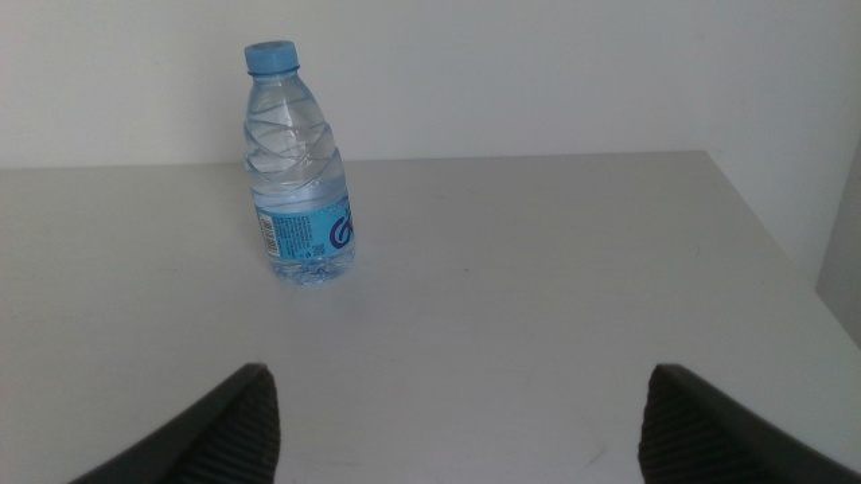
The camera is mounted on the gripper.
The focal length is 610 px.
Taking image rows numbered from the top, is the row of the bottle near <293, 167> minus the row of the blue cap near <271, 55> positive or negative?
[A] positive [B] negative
A
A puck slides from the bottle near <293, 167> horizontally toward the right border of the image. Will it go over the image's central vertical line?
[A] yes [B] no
A
